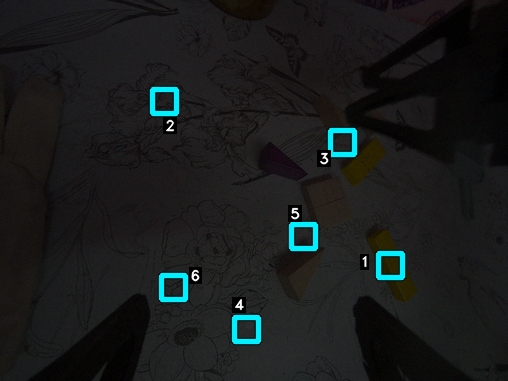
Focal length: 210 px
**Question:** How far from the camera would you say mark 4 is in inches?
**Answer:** roughly 9.2 inches

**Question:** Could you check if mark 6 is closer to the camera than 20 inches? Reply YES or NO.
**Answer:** YES

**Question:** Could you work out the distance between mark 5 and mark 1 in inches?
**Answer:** roughly 5.4 inches

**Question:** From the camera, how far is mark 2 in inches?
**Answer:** roughly 10.3 inches

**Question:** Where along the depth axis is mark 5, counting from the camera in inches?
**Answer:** roughly 11.2 inches

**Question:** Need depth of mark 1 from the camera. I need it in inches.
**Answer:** roughly 12.0 inches

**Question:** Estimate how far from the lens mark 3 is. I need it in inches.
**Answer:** roughly 13.8 inches

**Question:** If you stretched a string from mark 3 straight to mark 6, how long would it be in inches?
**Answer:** roughly 12.3 inches

